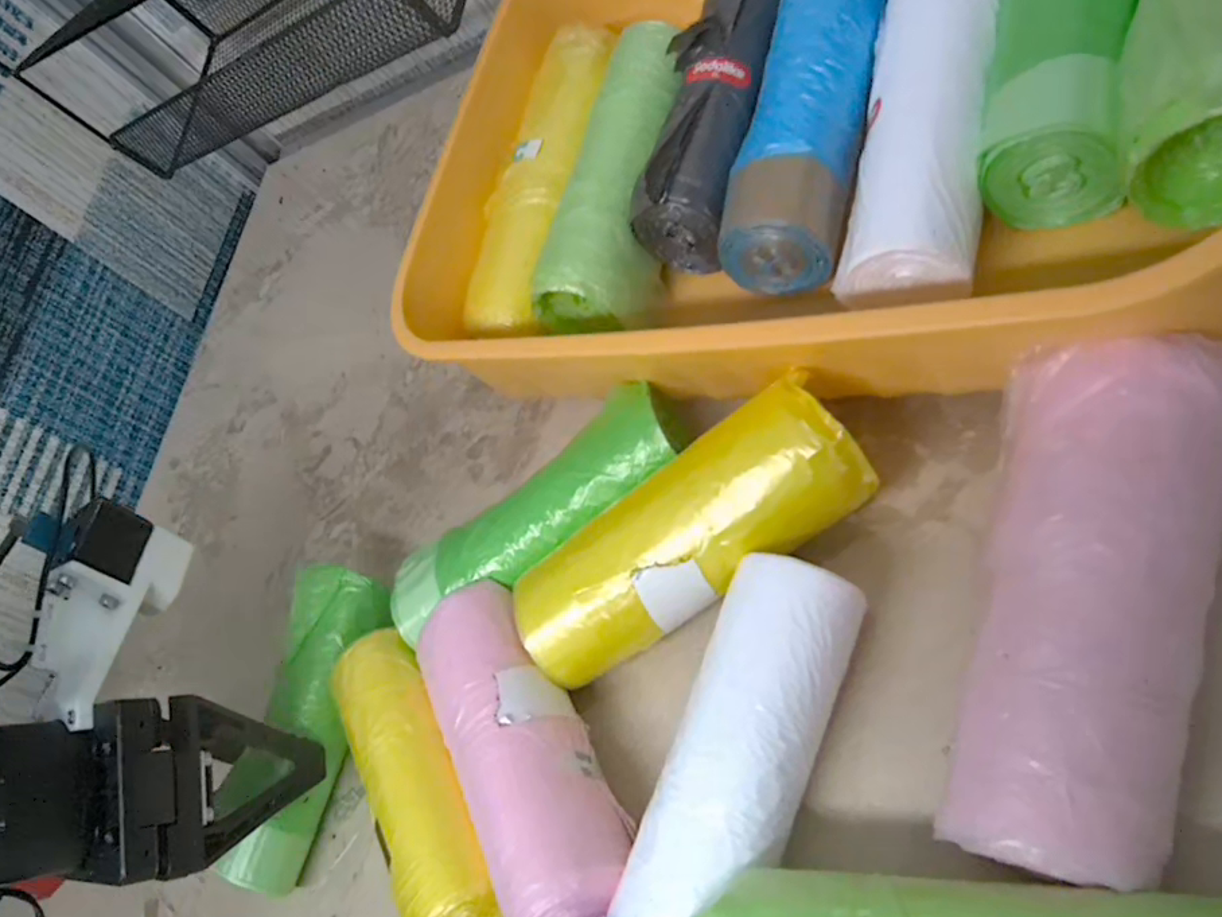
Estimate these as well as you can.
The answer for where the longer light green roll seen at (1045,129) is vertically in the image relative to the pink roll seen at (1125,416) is up.
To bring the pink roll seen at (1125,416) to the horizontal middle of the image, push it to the left.
